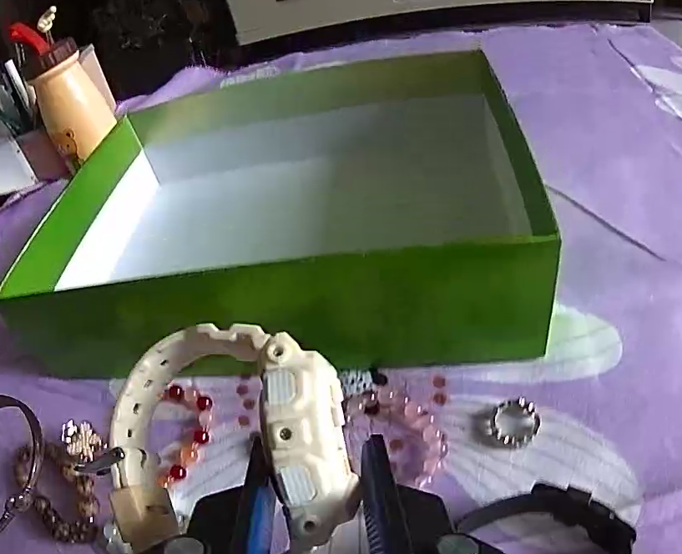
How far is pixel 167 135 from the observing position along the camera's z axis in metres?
0.382

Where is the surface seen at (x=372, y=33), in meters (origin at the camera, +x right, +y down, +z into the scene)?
(0.126, -0.934, 1.814)

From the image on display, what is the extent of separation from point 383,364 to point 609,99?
330 mm

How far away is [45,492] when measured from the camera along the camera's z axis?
0.725ft

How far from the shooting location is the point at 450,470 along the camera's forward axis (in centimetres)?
19.8

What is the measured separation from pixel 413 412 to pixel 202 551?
160mm

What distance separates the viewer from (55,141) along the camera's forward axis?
453 mm

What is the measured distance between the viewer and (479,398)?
8.58 inches

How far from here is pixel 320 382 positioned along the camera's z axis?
11.4 centimetres

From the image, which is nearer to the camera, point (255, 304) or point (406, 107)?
point (255, 304)

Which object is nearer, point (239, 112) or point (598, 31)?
point (239, 112)

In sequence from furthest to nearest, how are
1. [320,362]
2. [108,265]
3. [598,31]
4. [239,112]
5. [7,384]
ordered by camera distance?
[598,31] → [239,112] → [108,265] → [7,384] → [320,362]

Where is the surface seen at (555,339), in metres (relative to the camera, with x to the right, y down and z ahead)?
(0.103, 0.028, 0.231)

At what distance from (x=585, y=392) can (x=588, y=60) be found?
39.7cm

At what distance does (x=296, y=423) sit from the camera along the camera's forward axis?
0.107m

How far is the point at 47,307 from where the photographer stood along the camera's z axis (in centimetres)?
22.4

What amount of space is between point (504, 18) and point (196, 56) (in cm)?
116.3

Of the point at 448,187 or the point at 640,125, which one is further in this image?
the point at 640,125

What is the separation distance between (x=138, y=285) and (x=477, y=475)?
0.163 metres

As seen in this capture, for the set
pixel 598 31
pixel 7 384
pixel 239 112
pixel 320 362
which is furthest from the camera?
pixel 598 31

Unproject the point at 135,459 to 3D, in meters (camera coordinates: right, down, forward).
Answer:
(-0.052, 0.046, 0.117)

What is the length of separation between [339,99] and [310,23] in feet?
5.309

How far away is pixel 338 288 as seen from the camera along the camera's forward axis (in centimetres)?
20.0
